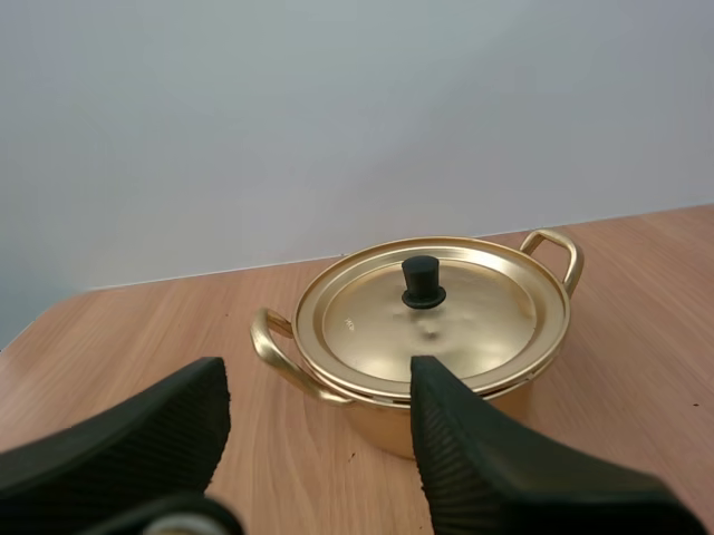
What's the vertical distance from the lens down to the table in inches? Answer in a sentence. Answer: The lens's height over the table is 9.0 inches.
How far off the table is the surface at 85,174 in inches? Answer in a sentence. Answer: The surface at 85,174 is 5.4 inches above the table.
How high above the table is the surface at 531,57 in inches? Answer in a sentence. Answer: Measured up from the table, the surface at 531,57 is at 7.2 inches.
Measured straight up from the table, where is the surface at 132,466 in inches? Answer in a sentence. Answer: Measured up from the table, the surface at 132,466 is at 6.6 inches.
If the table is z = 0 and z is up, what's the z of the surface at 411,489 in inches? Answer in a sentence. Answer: Measured up from the table, the surface at 411,489 is at 0.0 inches.
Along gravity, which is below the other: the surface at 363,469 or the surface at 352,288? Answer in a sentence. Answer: Of the surface at 363,469 and the surface at 352,288, the surface at 363,469 is lower.
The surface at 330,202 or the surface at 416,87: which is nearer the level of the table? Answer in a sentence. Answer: Of the surface at 330,202 and the surface at 416,87, the surface at 330,202 is lower.
